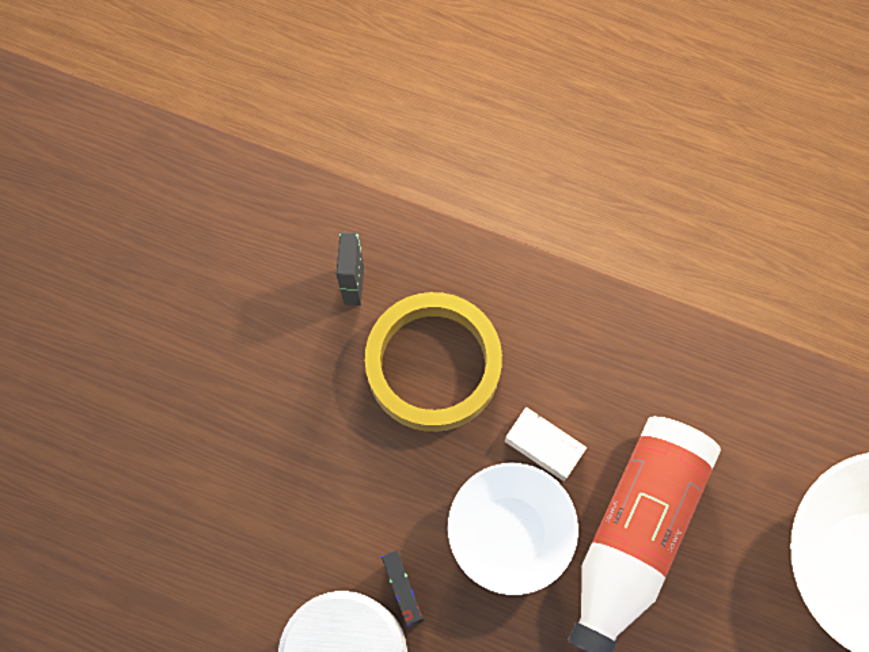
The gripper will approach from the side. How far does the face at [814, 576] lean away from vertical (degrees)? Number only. 39
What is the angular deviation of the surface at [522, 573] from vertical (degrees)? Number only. 41
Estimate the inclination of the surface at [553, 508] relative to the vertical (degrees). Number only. 36
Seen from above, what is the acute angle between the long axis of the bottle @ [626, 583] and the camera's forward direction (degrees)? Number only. 26
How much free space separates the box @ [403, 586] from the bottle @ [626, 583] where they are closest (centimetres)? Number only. 9.6
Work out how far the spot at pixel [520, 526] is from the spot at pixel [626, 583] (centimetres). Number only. 9.0
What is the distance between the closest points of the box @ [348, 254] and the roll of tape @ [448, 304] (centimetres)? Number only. 2.2
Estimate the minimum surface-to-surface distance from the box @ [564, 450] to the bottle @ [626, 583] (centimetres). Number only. 3.1
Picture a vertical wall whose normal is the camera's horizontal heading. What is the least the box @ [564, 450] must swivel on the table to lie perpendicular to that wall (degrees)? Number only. 56
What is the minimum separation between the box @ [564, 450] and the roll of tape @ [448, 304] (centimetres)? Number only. 2.5
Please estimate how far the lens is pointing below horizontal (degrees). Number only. 74
